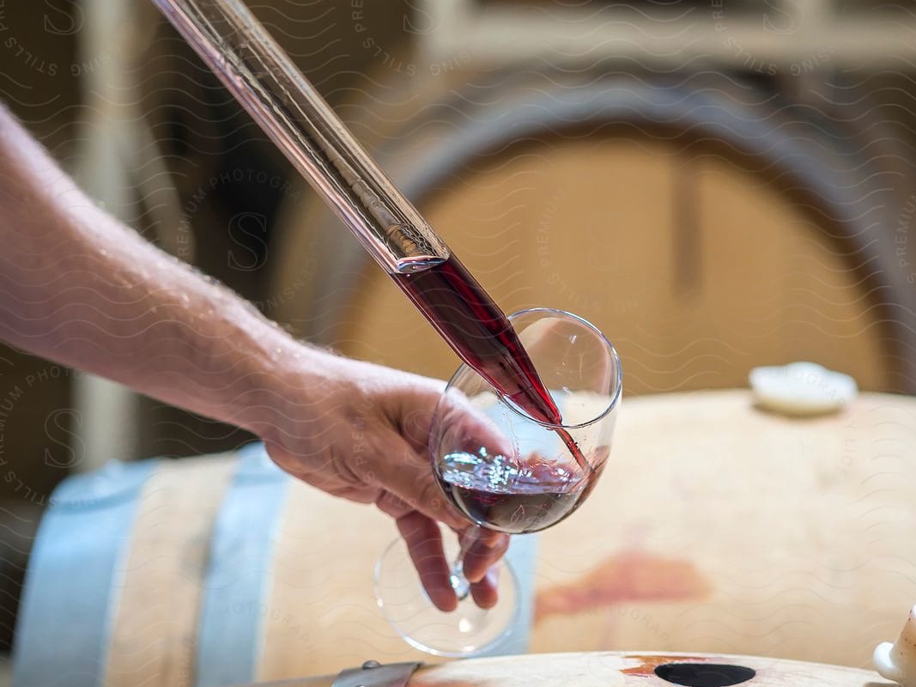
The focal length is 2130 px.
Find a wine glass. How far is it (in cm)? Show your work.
Position in the image: (508, 475)
Endpoints: (415, 647), (585, 323)
Span in the image = √((585 - 415)² + (647 - 323)²) = 366 px
Actual span ≈ 19.5 cm
Depth = focal length × actual span / span in the image = 2130 × 19.5 / 366 = 113.5 cm
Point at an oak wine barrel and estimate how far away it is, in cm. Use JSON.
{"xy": [652, 234], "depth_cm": 178.9}
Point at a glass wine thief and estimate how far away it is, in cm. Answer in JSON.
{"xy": [218, 14], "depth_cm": 112.7}
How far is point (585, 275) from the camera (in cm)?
178.0
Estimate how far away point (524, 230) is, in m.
1.77
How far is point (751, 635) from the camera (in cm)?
129.5
